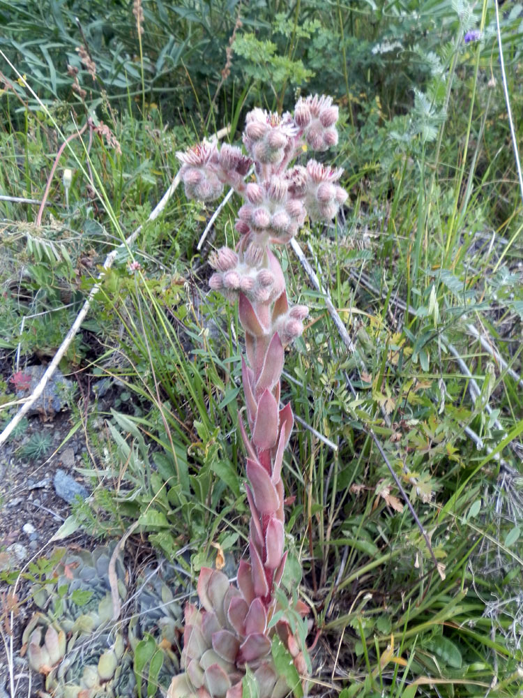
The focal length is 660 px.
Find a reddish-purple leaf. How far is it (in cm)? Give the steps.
Location: (249, 391)
Edge pixels: (243, 357), (252, 427)
Span in the image = sqrt((252 - 243)^2 + (427 - 357)^2) = 71 px
True span: about 3.8 cm
Distance from the camera = focal length * true span / span in the image = 660 * 3.8 / 71 = 35.3 cm
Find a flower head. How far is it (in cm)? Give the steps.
Location: (201, 172)
Edge pixels: (198, 144), (203, 200)
Span in the image = sqrt((203 - 198)^2 + (200 - 144)^2) = 56 px
True span: about 3.0 cm
Distance from the camera = focal length * true span / span in the image = 660 * 3.0 / 56 = 35.4 cm
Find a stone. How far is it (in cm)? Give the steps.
Location: (49, 393)
Edge pixels: (18, 371), (66, 407)
Span in the image = sqrt((66 - 18)^2 + (407 - 371)^2) = 60 px
True span: about 4.6 cm
Distance from the camera = focal length * true span / span in the image = 660 * 4.6 / 60 = 50.6 cm
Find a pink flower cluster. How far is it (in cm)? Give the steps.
Location: (317, 121)
Edge pixels: (309, 95), (326, 149)
Span in the image = sqrt((326 - 309)^2 + (149 - 95)^2) = 57 px
True span: about 2.9 cm
Distance from the camera = focal length * true span / span in the image = 660 * 2.9 / 57 = 33.6 cm
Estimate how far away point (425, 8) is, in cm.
61.8
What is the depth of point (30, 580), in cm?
42.8
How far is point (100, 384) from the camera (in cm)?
52.2
